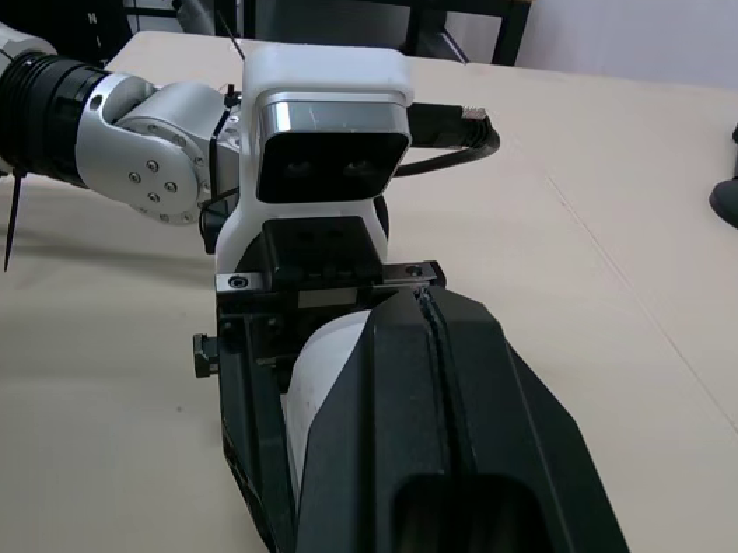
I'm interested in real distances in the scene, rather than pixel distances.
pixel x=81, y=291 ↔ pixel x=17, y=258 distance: 4.9 centimeters
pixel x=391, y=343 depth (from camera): 7.1 centimeters
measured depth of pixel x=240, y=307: 16.1 centimeters
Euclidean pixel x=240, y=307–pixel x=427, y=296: 8.9 centimeters
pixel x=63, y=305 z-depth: 28.6 centimeters
